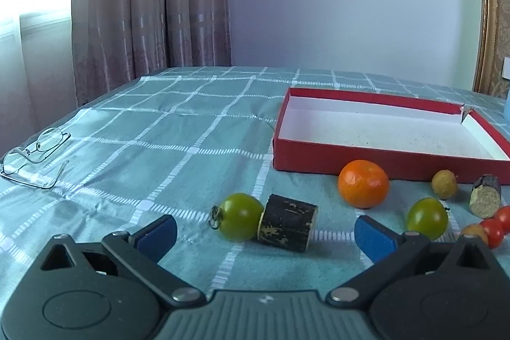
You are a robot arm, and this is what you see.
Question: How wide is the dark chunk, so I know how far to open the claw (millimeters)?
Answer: 32 mm

